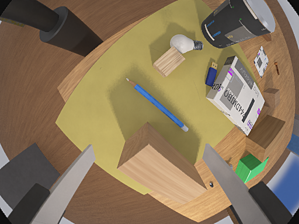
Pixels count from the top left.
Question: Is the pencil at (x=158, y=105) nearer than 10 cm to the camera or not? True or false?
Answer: false

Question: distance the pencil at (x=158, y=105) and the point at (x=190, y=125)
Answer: about 7.2 cm

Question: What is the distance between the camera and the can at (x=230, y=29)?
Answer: about 9.0 cm

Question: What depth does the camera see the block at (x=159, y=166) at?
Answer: about 12.4 cm

